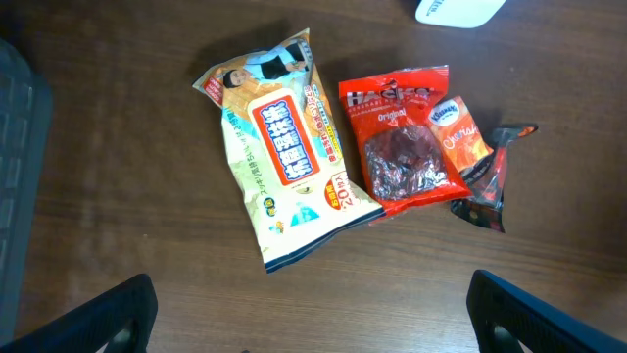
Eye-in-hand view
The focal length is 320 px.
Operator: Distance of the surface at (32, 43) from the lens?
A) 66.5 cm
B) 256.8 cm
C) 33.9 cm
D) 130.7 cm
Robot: C
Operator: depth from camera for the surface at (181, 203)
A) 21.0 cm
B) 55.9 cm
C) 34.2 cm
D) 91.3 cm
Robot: C
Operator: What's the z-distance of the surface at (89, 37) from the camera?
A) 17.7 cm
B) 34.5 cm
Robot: B
